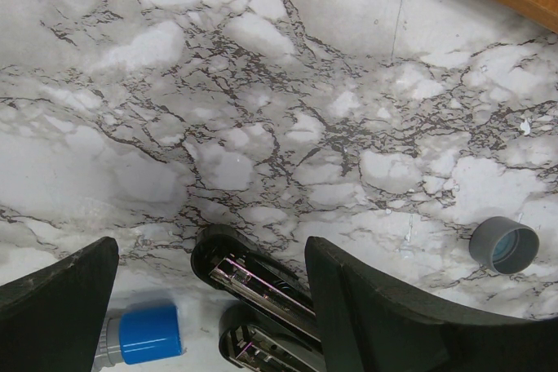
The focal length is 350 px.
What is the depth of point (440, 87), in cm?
18.9
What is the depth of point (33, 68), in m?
0.163
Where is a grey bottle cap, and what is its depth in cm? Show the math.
Location: (504, 242)
Endpoints: (493, 271), (513, 221)
Apparent size = √((513 − 493)² + (271 − 221)²) = 54 px
Real size ≈ 3.4 cm
Distance = focal length × real size ÷ apparent size = 350 × 3.4 ÷ 54 = 22.0 cm
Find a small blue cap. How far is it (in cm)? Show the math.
Location: (148, 326)
Endpoints: (119, 340), (177, 330)
Apparent size = √((177 − 119)² + (340 − 330)²) = 59 px
Real size ≈ 3.1 cm
Distance = focal length × real size ÷ apparent size = 350 × 3.1 ÷ 59 = 18.4 cm
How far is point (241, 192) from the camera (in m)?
0.193
